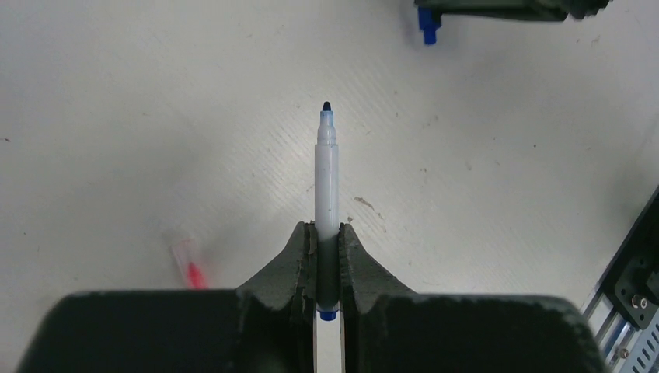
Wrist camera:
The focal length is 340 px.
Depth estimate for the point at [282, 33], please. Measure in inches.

8.8

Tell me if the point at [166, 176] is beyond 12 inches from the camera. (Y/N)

N

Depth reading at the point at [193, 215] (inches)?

8.1

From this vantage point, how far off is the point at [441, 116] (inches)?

10.4

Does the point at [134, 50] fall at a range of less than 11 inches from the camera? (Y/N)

Y

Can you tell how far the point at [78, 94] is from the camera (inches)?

7.3

